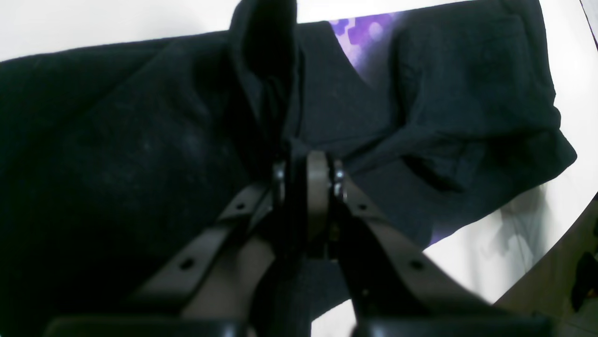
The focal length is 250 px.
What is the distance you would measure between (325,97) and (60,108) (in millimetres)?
138

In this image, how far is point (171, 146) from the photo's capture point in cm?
13.0

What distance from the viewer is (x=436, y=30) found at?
22.2cm

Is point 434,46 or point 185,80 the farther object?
point 434,46

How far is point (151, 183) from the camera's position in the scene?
0.409ft

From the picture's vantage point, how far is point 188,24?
6.26 inches

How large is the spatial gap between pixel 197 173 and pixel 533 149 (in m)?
0.29

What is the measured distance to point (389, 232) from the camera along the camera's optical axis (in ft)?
0.24

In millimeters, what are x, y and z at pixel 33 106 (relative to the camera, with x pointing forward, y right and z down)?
(113, -123, -29)

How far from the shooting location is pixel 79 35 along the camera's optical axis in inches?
5.37

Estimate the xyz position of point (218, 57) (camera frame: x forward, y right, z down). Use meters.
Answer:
(0.140, -0.047, -0.063)

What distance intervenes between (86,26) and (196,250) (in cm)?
15.4

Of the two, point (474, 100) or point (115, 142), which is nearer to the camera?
point (115, 142)

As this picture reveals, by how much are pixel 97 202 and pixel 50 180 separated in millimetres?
21

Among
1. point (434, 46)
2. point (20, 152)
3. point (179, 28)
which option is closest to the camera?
point (20, 152)

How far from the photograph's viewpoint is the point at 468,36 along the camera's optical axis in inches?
9.10

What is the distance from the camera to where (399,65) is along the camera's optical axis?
7.97 inches
